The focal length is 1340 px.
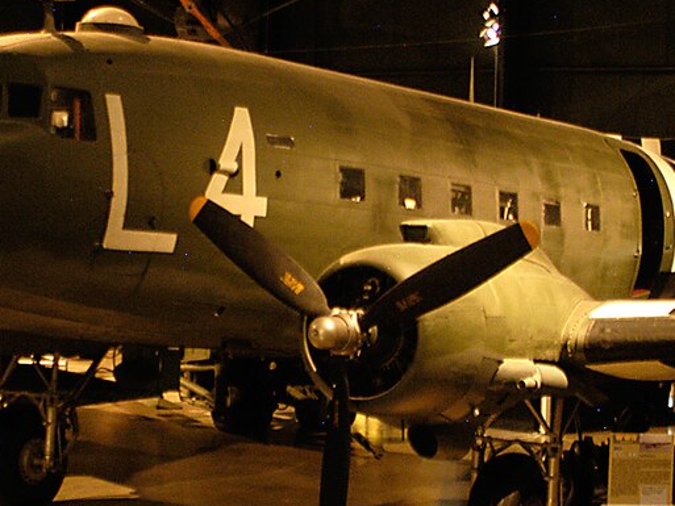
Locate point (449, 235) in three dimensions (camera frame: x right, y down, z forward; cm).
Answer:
(98, -15, 1171)

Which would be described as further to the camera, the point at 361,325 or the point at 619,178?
the point at 619,178

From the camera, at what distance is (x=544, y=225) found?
1485 centimetres

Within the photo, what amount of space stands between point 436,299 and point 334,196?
9.40ft

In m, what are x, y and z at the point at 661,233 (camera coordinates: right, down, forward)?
(4.07, -0.25, 16.88)

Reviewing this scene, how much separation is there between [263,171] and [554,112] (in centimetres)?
1674

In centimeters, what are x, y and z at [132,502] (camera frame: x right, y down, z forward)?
(-226, 276, 1474)

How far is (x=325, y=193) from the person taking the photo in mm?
12427

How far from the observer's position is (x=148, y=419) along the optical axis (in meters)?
21.6

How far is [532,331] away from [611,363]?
2.54 ft

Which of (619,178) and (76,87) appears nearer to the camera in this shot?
(76,87)

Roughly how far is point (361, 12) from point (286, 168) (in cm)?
1836

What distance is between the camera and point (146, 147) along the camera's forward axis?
11.4 m

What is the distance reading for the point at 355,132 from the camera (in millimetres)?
12891

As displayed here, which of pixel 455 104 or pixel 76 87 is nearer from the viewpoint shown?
pixel 76 87

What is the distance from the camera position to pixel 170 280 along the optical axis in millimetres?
11600

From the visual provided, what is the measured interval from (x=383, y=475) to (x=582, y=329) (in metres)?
6.35

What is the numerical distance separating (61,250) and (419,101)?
4.77 meters

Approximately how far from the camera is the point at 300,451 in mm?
18826

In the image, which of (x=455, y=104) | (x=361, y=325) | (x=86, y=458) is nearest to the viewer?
(x=361, y=325)

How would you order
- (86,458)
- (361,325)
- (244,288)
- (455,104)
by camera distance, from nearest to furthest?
(361,325), (244,288), (455,104), (86,458)

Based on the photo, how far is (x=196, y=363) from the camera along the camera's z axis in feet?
56.7

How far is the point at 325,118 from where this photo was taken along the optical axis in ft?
41.6
